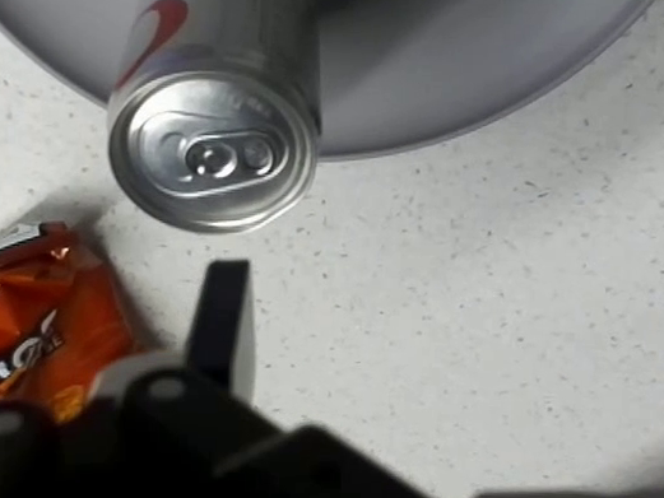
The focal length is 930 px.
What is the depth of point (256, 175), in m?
0.239
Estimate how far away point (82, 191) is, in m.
0.380
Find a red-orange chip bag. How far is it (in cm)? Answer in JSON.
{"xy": [17, 333], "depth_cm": 35.4}
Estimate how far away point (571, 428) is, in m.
0.492
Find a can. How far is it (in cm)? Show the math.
Location: (214, 103)
Endpoints: (124, 66), (316, 66)
Size in pixels = 316 - 124 = 192 px
Real size: about 5.1 cm
Depth = focal length * real size / size in pixels = 930 * 5.1 / 192 = 24.7 cm
